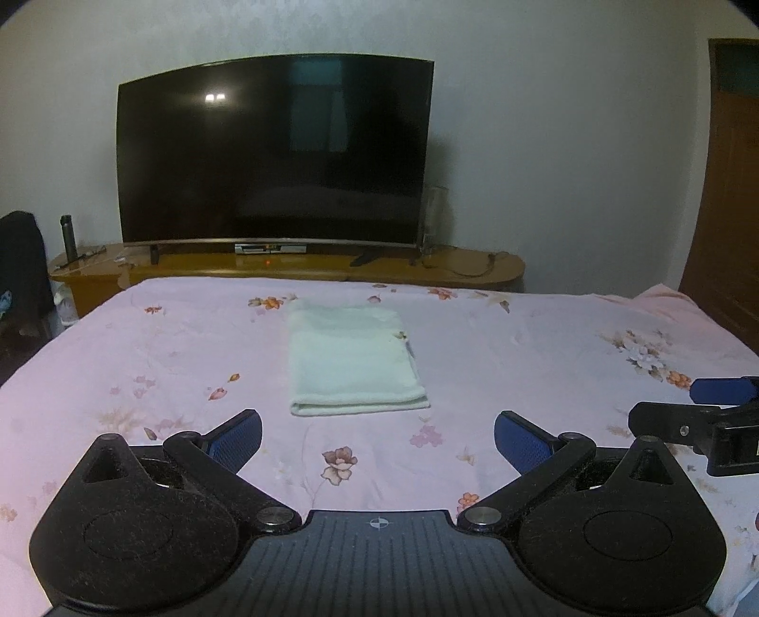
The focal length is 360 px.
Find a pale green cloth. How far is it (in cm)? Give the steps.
Location: (354, 359)
Edge pixels: (288, 358), (411, 353)
Size in the image = √((411 − 288)² + (358 − 353)²) = 123 px
Real size ≈ 20.7 cm
Depth = focal length × real size ÷ size in the image = 360 × 20.7 ÷ 123 = 60.6 cm
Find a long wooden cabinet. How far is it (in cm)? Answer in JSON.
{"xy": [294, 266], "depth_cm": 118.9}
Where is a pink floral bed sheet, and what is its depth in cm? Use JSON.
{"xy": [522, 351], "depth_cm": 64.4}
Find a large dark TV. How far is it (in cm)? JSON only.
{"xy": [278, 152], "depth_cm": 107.7}
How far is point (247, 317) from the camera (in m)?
0.659
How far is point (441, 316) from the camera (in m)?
0.748
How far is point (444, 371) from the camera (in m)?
0.568
